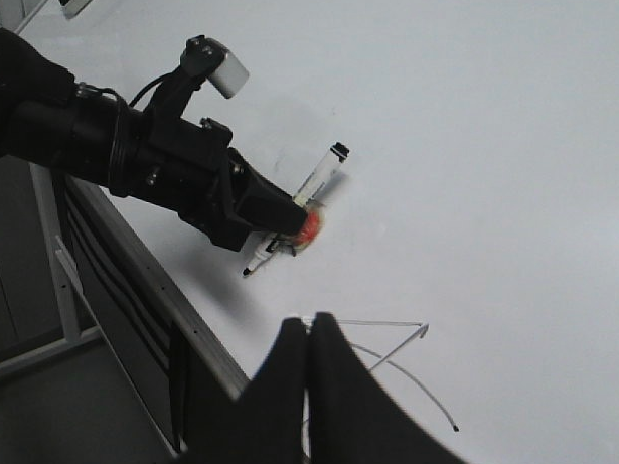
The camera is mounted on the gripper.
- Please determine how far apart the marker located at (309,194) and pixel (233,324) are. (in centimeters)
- Around 12.5 centimeters.
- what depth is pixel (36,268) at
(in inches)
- Around 47.9 inches.
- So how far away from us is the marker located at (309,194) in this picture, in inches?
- Around 16.0 inches.
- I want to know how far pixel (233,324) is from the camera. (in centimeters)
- Around 41.3 centimeters.
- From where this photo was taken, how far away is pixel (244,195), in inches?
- Around 13.3 inches.
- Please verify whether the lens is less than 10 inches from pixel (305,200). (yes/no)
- No.
